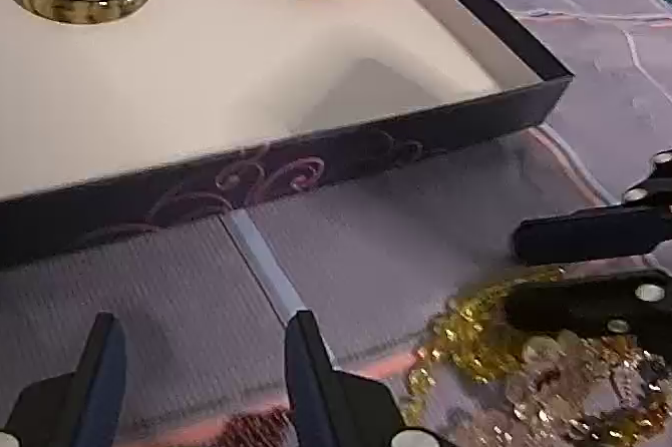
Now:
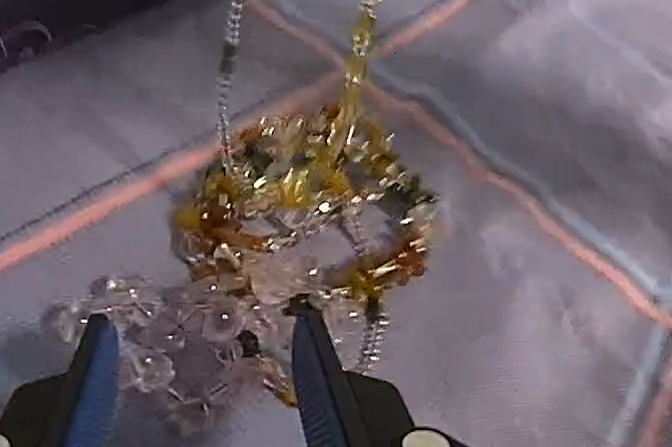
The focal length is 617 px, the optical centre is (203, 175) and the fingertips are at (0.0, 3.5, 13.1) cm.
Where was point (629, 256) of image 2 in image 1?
out of view
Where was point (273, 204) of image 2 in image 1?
[570, 352]
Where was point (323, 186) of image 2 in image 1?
[606, 345]
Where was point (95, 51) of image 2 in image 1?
[446, 173]
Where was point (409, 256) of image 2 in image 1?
[660, 416]
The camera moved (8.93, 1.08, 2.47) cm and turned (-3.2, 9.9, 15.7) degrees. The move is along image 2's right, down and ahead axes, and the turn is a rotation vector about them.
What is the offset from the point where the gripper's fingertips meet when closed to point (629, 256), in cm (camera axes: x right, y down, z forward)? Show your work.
In image 1: out of view, so can't triangulate
Depth by eye ~ 17.9 cm
Right of the camera ~ 15.1 cm
Down from the camera ~ 2.8 cm
From the fingertips = (right, down, depth) - fingertips = (15.1, 2.8, 17.9) - (0.0, 3.5, 13.1) = (15.1, -0.7, 4.8) cm
Between the fingers? no
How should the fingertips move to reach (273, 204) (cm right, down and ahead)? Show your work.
In image 1: (570, 352)
Lens distortion: too large to triangulate
Depth by eye ~ 17.5 cm
Right of the camera = (x - centre x) * depth / focal length = (273 - 203) * 17.5 / 617 = 2.0 cm
Down from the camera = (y - centre y) * depth / focal length = (204 - 175) * 17.5 / 617 = 0.8 cm
From the fingertips = (right, down, depth) - fingertips = (2.0, 0.8, 17.5) - (0.0, 3.5, 13.1) = (2.0, -2.7, 4.4) cm
Between the fingers? no
